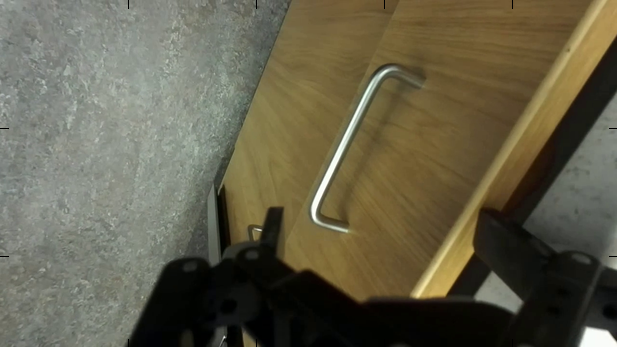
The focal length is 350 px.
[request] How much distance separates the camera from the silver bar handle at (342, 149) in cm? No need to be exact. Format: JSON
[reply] {"result_cm": 24}
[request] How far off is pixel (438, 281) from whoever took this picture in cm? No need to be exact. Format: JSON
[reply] {"result_cm": 17}
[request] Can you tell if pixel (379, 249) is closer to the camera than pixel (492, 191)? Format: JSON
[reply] {"result": false}
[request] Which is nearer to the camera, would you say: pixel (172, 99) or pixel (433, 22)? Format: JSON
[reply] {"result": "pixel (433, 22)"}
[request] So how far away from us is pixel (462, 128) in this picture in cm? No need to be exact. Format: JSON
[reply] {"result_cm": 18}
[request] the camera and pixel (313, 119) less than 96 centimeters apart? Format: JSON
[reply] {"result": true}
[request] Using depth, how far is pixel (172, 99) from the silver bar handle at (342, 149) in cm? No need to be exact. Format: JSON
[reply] {"result_cm": 77}
